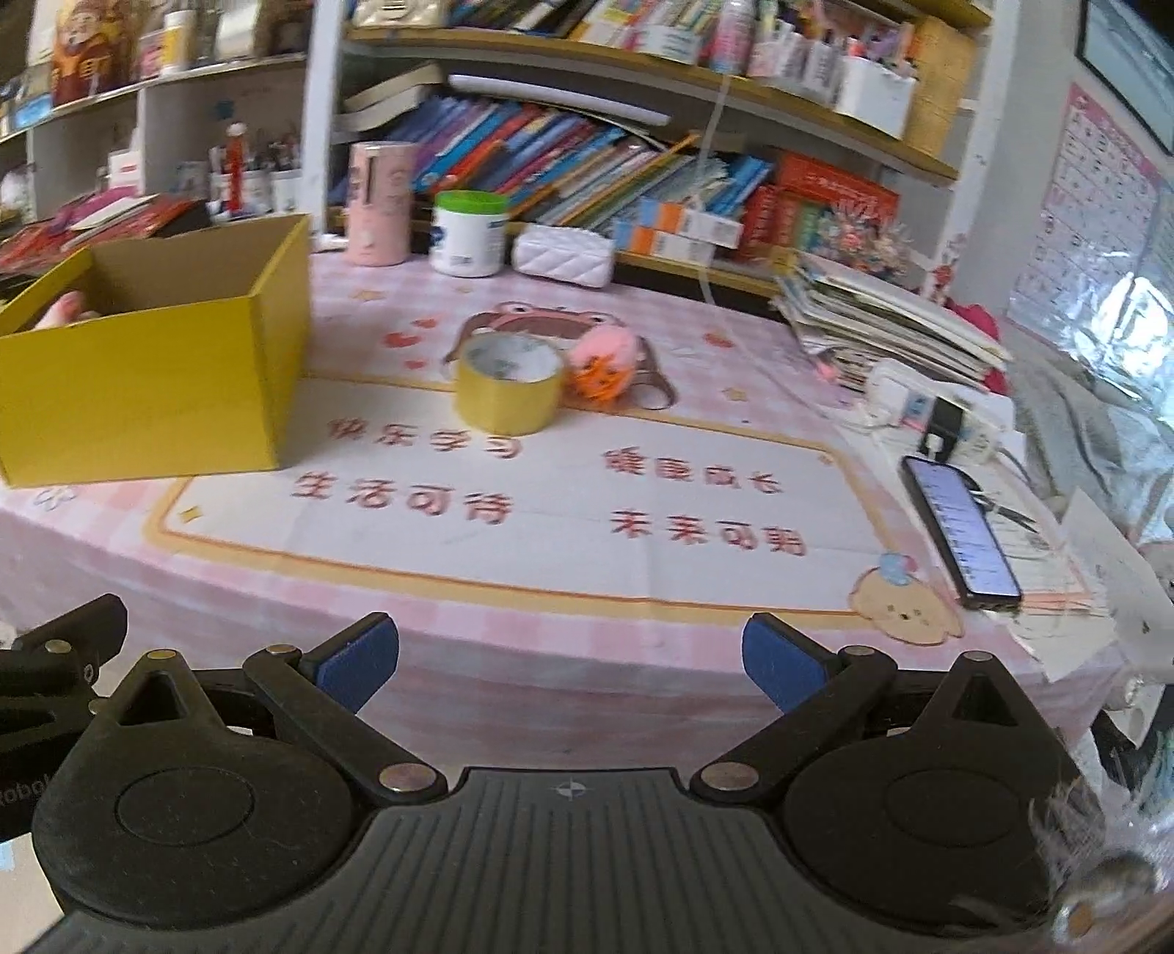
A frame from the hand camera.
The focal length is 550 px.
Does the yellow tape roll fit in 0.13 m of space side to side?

Yes.

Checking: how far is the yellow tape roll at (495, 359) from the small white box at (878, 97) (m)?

Around 0.635 m.

